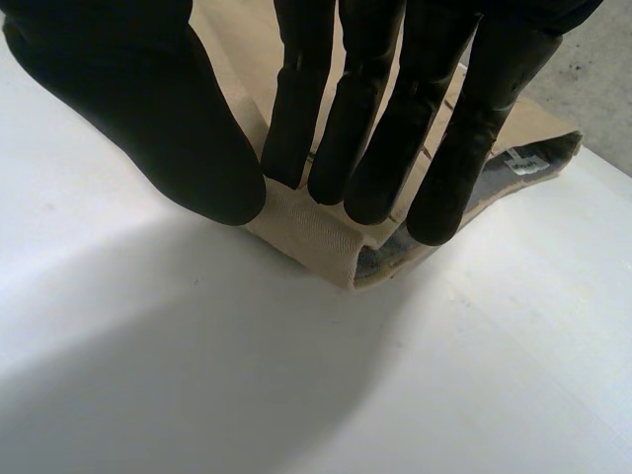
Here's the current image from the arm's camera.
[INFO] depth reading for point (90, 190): 13.8 cm.
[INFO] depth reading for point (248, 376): 11.0 cm.
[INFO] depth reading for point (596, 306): 20.6 cm.
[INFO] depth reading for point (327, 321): 13.1 cm.
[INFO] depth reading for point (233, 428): 10.0 cm.
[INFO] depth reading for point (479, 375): 13.9 cm.
